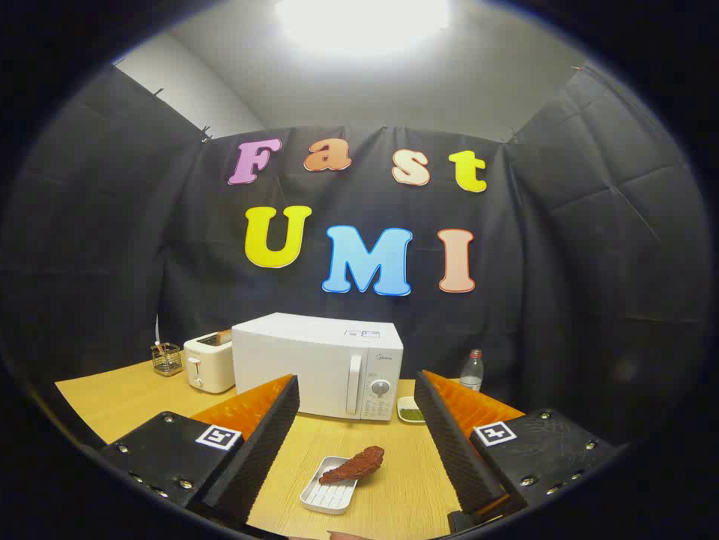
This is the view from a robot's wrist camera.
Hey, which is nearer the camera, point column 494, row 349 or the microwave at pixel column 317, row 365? The microwave at pixel column 317, row 365
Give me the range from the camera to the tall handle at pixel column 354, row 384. 474 mm
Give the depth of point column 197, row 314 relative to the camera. 960 mm
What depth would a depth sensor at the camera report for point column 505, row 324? 881 mm
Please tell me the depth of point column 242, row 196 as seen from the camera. 1067 mm
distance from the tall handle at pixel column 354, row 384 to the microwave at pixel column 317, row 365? 93 mm
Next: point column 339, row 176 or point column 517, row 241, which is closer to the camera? Point column 517, row 241
